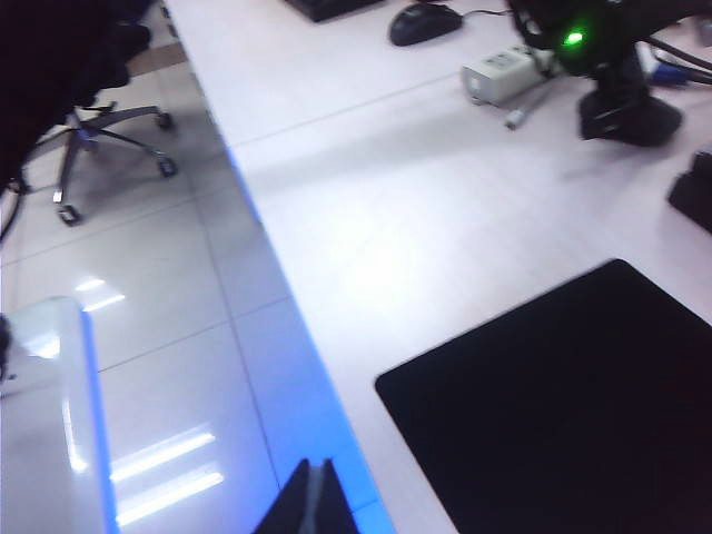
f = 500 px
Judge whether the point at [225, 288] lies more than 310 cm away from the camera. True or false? false
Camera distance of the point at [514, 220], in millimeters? About 446 mm.
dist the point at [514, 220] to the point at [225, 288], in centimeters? I'd say 120.7 cm.
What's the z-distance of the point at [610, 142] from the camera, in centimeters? Looks like 50.4 cm.
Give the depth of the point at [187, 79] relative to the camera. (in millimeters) I'd estimate 2561 mm.
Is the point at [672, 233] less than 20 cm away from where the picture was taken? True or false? false
